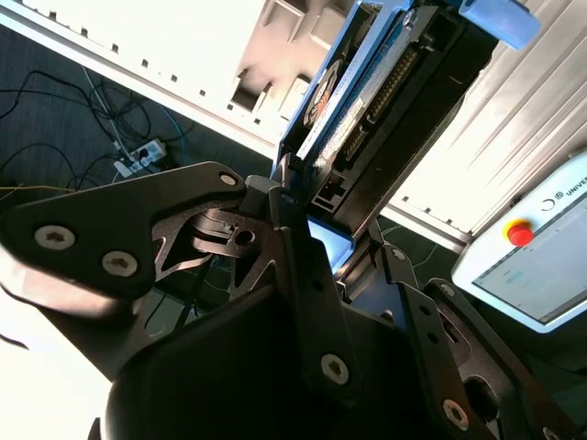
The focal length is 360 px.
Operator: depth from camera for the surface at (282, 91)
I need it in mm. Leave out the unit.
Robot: 452
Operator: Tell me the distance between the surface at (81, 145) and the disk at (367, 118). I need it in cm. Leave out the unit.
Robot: 163.7
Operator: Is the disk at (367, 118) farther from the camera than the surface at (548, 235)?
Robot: nope
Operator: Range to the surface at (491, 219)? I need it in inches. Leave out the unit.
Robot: 21.0
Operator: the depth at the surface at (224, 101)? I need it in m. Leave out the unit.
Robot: 0.477
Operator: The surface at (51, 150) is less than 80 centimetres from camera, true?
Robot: nope
